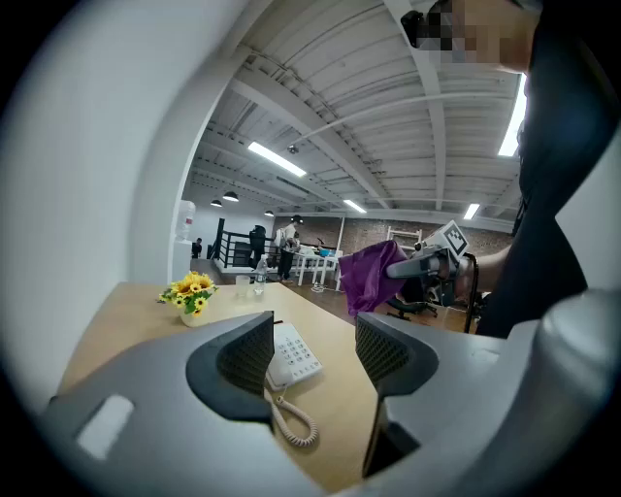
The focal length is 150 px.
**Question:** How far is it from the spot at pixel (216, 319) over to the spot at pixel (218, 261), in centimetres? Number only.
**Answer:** 401.8

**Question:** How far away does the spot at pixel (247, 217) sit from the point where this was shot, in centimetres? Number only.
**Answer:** 580.0

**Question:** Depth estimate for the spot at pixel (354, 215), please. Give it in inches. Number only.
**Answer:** 208.6

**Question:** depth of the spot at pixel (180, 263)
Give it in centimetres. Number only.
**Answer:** 133.2

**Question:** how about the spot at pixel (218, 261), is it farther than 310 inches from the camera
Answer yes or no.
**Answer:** No

